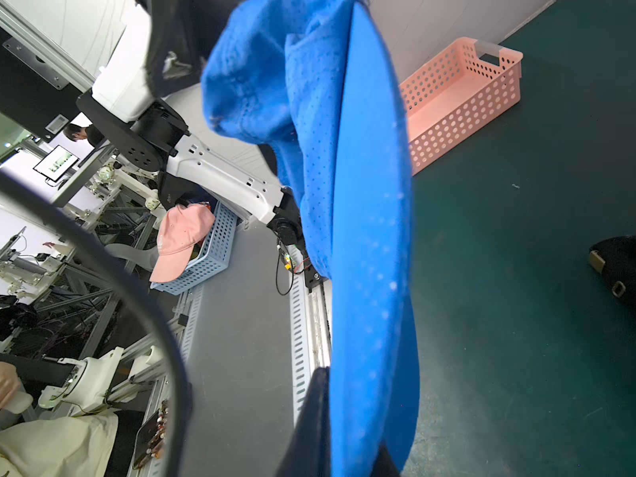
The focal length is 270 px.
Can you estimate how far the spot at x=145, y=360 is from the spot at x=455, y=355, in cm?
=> 86.6 cm
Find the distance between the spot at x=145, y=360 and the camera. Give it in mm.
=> 834 mm
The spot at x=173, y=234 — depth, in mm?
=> 821 mm
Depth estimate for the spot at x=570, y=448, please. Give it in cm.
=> 25.5 cm
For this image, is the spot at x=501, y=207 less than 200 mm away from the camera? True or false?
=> False
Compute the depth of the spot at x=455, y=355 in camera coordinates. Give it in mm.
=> 356 mm
